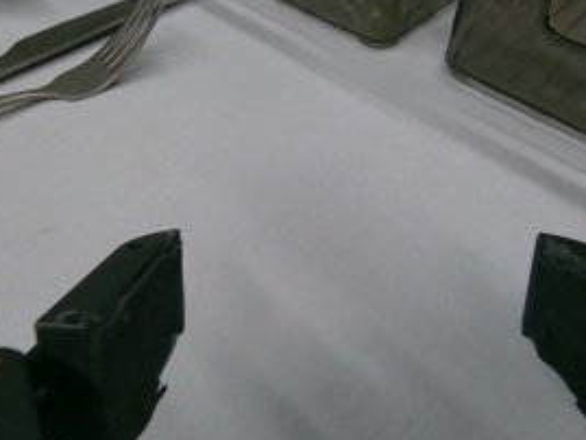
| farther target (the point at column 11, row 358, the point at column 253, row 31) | the point at column 253, row 31 |
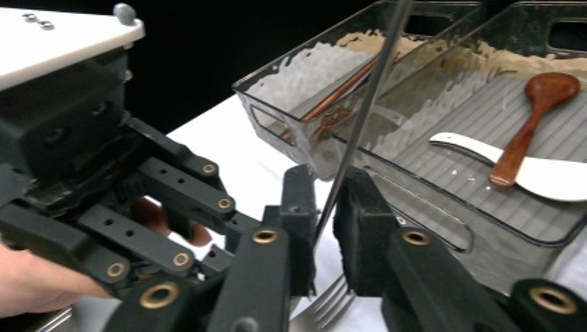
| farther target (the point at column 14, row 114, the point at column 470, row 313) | the point at column 14, row 114 |
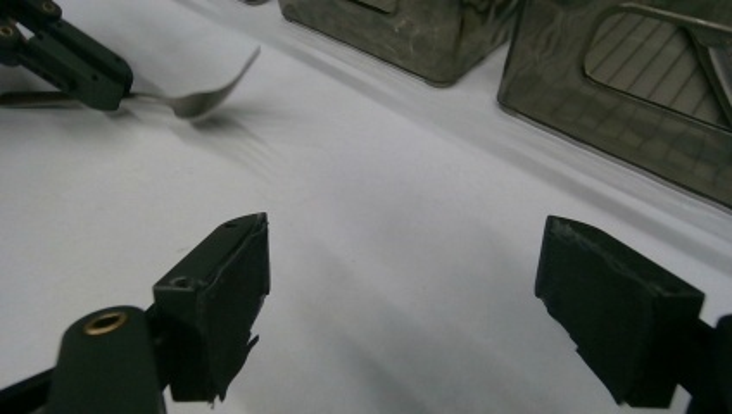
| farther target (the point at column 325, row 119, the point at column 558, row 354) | the point at column 325, row 119 |
